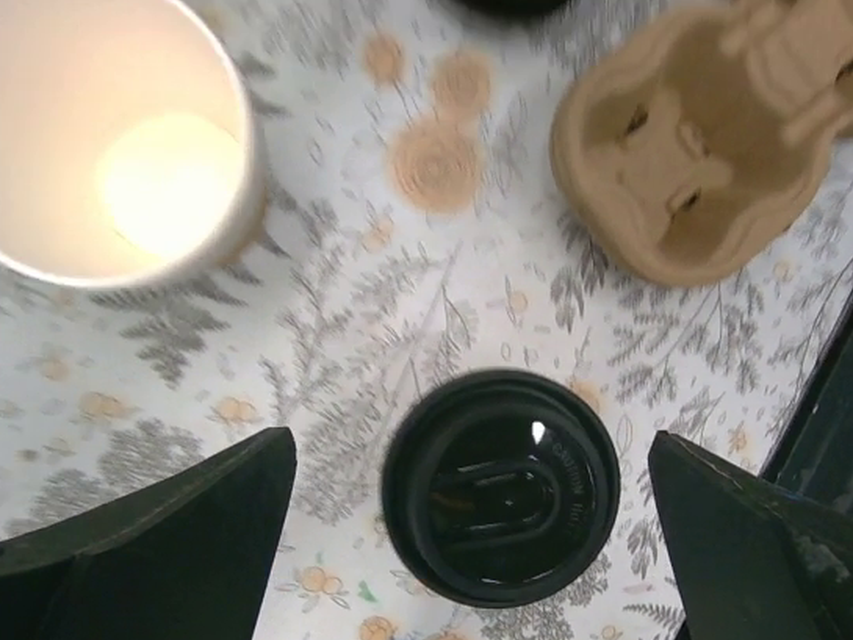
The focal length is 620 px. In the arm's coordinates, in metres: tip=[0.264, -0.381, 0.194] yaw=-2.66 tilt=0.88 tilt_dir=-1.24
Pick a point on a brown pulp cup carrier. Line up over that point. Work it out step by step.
Brown pulp cup carrier: at (694, 140)
Going straight down, the gripper lands at: (443, 422)
Error right in the image ≈ 0.129 m
Error up in the image ≈ 0.128 m
Image right, in the arm's axes = (cos(yaw), sin(yaw)) = (cos(-2.66), sin(-2.66)) = (-0.886, -0.463)
Image up, in the arm's axes = (-sin(yaw), cos(yaw)) = (0.463, -0.886)
Move = error right * image right + error up * image up = 0.129 * (-0.886, -0.463) + 0.128 * (0.463, -0.886) = (-0.055, -0.173) m
Goal = tip + move = (0.264, -0.381) + (-0.055, -0.173) = (0.209, -0.554) m
Length of the move = sqrt((-0.055)^2 + (-0.173)^2) = 0.182 m
Lined up to begin with (within 0.02 m)? 0.182 >= 0.02, so no
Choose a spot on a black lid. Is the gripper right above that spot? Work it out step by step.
Black lid: at (501, 467)
Going straight down, the gripper lands at: (443, 422)
Error right in the image ≈ 0.020 m
Error up in the image ≈ -0.015 m
Image right, in the arm's axes = (cos(yaw), sin(yaw)) = (cos(-2.66), sin(-2.66)) = (-0.886, -0.463)
Image up, in the arm's axes = (-sin(yaw), cos(yaw)) = (0.463, -0.886)
Move = error right * image right + error up * image up = 0.020 * (-0.886, -0.463) + (-0.015) * (0.463, -0.886) = (-0.025, 0.004) m
Goal = tip + move = (0.264, -0.381) + (-0.025, 0.004) = (0.239, -0.377) m
Length of the move = sqrt((-0.025)^2 + 0.004^2) = 0.025 m
Lined up (within 0.02 m)? 0.025 >= 0.02, so no
